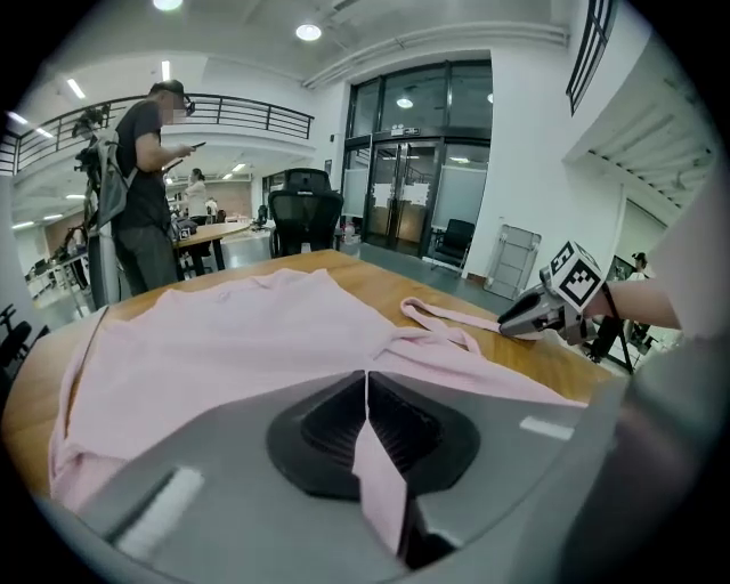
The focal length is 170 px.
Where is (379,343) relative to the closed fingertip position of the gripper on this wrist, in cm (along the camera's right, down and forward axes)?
(1.3, 1.9, 10.6)

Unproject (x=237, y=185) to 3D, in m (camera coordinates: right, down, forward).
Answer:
(-4.065, -3.359, 4.363)

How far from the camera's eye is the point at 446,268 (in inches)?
124.03

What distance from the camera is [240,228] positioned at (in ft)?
3.68

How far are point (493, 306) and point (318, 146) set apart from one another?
5.61 m

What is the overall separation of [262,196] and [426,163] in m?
4.95

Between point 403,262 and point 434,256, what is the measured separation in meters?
0.65

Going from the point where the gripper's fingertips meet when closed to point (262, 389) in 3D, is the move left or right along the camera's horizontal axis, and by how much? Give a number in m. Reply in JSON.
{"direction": "left", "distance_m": 0.104}

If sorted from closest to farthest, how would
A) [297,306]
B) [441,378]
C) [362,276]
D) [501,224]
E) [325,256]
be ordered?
[441,378], [297,306], [362,276], [325,256], [501,224]

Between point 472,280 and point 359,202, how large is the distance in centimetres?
322.5

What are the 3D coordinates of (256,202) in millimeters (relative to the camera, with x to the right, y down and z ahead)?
(-3579, -2888, 4876)

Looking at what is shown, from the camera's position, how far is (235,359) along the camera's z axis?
0.529 ft

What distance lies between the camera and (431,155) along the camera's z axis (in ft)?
9.11

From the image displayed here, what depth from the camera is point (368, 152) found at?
3.59 metres

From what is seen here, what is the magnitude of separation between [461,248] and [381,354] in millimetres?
3209

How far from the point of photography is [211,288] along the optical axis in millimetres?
293

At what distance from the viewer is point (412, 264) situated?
10.590 feet

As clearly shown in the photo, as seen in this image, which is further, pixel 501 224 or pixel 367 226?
pixel 367 226

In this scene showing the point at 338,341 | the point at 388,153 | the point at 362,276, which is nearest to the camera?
the point at 338,341

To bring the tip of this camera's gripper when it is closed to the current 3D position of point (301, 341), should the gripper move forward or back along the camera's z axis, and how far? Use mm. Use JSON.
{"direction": "forward", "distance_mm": 95}

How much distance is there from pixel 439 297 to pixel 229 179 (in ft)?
21.87

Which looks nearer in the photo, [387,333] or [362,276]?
[387,333]

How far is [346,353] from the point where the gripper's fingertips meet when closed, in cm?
9.6

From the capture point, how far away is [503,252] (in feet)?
7.34

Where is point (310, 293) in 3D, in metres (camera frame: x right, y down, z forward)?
(-0.094, 0.010, 0.302)

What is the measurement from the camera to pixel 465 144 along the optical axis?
233.3 cm

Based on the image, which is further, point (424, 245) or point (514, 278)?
point (424, 245)
